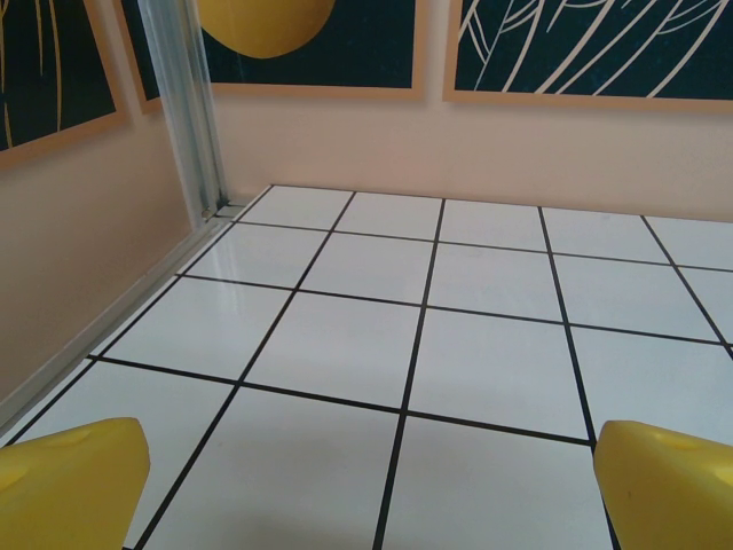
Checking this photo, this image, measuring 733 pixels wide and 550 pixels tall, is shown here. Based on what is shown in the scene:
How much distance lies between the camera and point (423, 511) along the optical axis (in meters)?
0.205

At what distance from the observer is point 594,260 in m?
0.385

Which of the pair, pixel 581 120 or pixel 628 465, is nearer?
pixel 628 465

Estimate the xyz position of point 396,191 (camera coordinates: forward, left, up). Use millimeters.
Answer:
(509, -37, 96)

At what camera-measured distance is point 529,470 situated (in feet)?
0.726

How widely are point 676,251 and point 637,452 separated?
393 mm

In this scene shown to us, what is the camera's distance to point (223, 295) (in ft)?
1.145

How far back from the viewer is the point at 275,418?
0.250m

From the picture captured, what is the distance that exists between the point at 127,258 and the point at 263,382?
23.8cm

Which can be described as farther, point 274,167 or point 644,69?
point 274,167

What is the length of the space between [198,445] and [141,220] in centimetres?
28.7

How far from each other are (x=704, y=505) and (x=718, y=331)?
0.311 meters

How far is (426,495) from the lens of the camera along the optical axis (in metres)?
0.211

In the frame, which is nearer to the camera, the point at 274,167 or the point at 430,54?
the point at 430,54

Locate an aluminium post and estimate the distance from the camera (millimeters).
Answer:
[195,103], 483 millimeters

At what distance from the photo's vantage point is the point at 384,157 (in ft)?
1.612

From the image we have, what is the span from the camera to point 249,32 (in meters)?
0.452

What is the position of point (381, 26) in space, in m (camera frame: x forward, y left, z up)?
(0.425, -0.017, 0.237)
